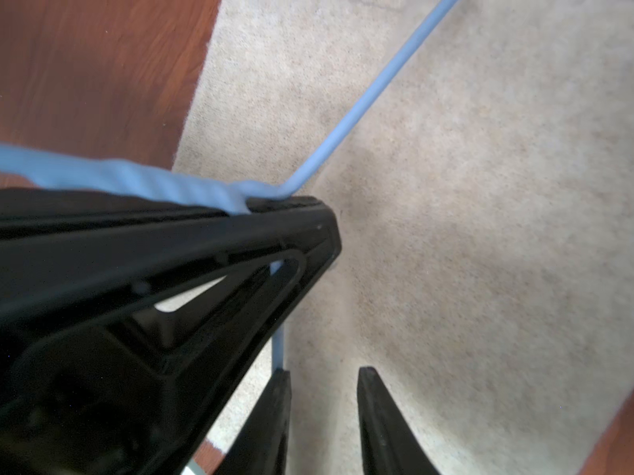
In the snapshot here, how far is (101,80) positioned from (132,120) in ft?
0.183

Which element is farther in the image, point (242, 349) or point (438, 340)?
point (438, 340)

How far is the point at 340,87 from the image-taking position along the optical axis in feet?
0.529

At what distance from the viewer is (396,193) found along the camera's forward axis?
0.488 feet

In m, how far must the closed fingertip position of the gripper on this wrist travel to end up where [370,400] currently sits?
0.022

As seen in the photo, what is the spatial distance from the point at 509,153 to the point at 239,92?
0.169 metres

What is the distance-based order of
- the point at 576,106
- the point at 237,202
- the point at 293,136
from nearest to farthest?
1. the point at 237,202
2. the point at 576,106
3. the point at 293,136

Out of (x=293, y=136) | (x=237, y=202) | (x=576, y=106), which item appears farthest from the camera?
(x=293, y=136)

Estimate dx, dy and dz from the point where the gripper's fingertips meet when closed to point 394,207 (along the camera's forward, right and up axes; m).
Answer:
(0.054, 0.040, 0.065)

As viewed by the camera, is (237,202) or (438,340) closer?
(237,202)

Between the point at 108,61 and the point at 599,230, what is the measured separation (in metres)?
0.374

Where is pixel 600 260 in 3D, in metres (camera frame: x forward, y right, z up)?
(0.120, 0.133, -0.010)

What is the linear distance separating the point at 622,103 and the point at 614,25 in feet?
0.101

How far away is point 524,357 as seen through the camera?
13.2 cm

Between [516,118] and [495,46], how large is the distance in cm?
3.4

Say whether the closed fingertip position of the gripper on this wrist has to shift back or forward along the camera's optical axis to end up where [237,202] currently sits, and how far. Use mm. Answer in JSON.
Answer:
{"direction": "back", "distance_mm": 30}

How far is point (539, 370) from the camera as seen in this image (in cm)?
13.1

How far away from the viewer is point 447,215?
14.0 centimetres

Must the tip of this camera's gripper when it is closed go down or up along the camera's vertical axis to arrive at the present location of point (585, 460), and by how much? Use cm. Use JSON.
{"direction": "down", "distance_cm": 5.2}

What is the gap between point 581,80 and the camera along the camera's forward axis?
0.114 metres

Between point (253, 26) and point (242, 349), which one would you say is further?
point (253, 26)

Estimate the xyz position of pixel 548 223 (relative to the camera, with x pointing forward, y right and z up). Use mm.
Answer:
(125, 113, 6)

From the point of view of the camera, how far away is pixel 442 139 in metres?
0.136

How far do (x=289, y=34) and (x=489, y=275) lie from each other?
18.2 cm

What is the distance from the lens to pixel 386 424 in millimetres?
68

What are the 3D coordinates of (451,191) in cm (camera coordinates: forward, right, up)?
(13.8, 7.1, 2.3)

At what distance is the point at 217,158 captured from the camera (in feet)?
0.628
